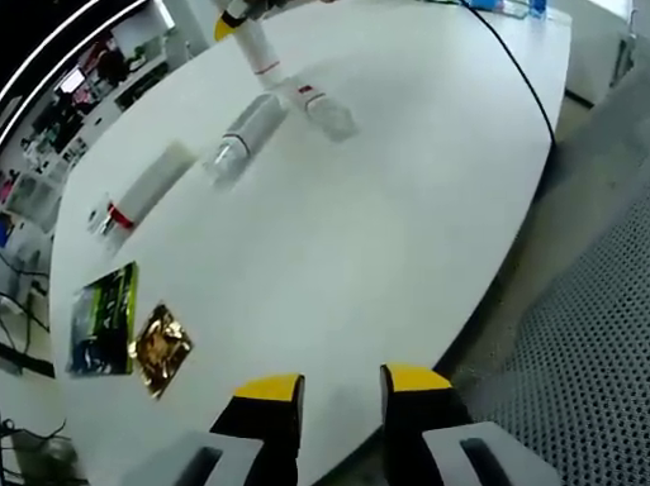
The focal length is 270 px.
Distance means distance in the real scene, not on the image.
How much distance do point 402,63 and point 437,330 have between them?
35.3 cm

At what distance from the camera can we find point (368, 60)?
33.7 centimetres

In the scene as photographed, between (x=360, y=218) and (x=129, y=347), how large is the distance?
233mm

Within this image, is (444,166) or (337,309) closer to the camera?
(337,309)

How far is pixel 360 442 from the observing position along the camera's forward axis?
117 mm

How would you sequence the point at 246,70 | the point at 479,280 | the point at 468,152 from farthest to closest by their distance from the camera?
the point at 246,70
the point at 468,152
the point at 479,280

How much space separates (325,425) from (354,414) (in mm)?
18

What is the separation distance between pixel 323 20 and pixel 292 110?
54.6 cm

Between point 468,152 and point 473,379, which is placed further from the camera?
point 468,152

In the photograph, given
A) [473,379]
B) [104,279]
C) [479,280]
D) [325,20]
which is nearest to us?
[473,379]

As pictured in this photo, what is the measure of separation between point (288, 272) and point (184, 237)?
4.82 inches

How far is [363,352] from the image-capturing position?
14.4 cm

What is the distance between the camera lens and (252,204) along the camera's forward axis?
22.8 centimetres

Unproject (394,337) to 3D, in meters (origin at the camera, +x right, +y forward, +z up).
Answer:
(0.040, 0.144, -0.054)

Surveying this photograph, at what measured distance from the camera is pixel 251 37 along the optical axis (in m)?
0.273

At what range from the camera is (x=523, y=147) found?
18.7 cm

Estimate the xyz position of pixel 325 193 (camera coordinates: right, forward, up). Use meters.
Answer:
(0.000, 0.212, 0.040)

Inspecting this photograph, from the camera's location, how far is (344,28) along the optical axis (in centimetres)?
47.7

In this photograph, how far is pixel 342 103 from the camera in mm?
279

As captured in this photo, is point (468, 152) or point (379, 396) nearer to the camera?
point (379, 396)

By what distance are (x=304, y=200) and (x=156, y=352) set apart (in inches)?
7.00

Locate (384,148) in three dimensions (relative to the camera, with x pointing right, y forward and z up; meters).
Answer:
(0.052, 0.223, 0.083)

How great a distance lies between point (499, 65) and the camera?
27.2 cm
